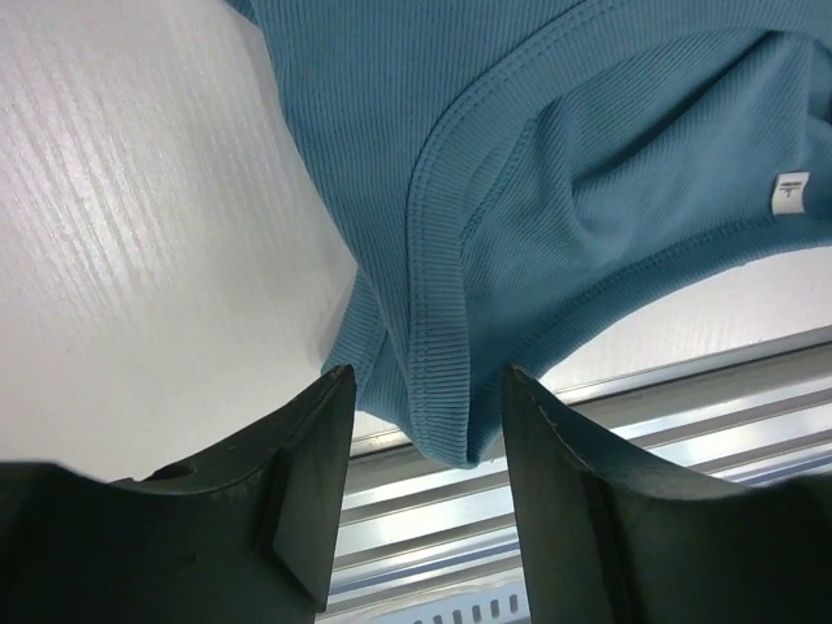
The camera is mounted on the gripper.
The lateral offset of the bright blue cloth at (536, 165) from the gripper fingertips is 1.4 inches right.
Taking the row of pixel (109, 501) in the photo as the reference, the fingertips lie above it.
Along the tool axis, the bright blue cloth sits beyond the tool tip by 2.4 inches.
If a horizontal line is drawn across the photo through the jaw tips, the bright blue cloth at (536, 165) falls above it.
